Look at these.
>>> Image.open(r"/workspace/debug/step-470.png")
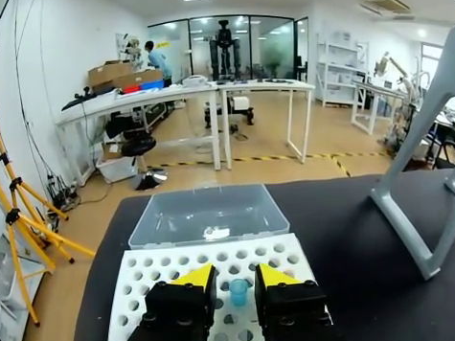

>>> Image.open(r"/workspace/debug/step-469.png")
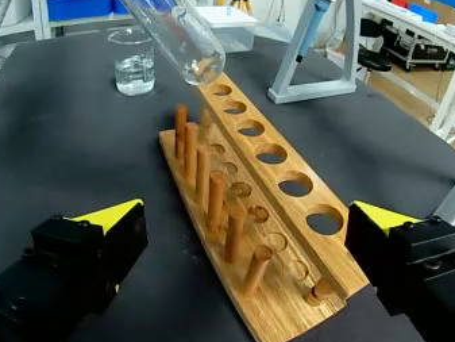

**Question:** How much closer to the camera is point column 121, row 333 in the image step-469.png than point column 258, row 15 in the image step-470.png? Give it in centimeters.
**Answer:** 407.1

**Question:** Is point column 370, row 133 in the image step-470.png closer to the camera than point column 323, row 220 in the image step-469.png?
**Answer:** No.

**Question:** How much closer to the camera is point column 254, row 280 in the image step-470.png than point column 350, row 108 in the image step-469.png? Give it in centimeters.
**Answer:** 30.5

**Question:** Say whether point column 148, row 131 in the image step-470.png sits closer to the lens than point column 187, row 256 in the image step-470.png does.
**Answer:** No.

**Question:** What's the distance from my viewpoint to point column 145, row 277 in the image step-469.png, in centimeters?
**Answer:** 20.6

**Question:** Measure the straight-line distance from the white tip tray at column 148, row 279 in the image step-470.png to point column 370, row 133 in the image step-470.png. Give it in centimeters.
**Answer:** 334.6

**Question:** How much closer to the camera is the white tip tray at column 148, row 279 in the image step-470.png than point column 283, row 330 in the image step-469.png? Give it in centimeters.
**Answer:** 6.1

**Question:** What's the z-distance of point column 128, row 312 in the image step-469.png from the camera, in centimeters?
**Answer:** 18.3

